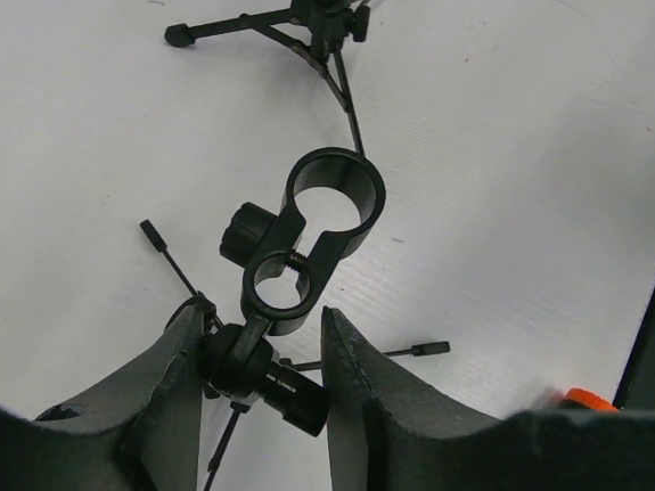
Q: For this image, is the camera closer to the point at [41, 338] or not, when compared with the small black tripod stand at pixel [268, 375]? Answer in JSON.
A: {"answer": false}
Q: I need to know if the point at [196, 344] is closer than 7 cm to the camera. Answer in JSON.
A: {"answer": false}
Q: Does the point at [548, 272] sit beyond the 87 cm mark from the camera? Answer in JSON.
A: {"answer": false}
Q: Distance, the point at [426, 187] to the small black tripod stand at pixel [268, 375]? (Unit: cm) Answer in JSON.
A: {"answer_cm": 26.0}
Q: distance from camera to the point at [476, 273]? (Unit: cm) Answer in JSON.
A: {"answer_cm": 34.5}
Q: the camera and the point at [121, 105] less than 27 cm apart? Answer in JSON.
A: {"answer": false}
